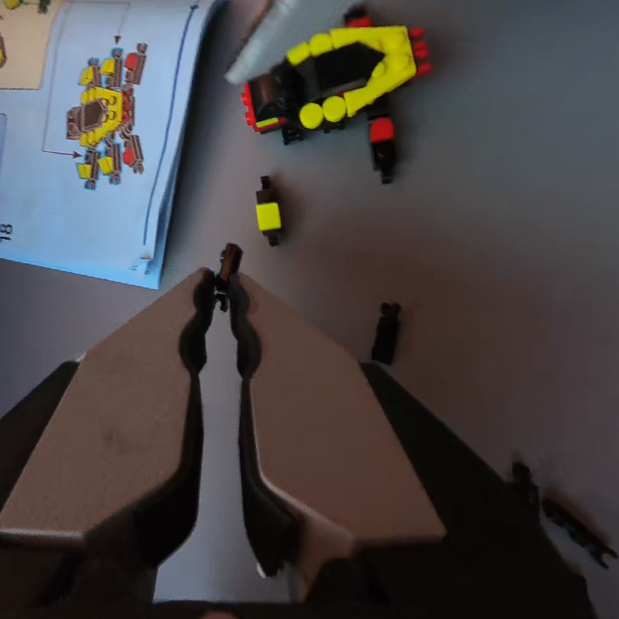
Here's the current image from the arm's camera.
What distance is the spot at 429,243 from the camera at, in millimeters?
182 millimeters, roughly.
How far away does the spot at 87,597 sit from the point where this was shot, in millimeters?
52 millimeters or so.
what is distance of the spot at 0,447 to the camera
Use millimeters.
I'd say 68 millimeters.
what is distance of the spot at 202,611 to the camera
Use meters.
About 0.051 meters from the camera.
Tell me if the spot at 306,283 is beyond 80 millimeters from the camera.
yes
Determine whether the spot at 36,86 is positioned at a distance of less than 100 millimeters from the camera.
no
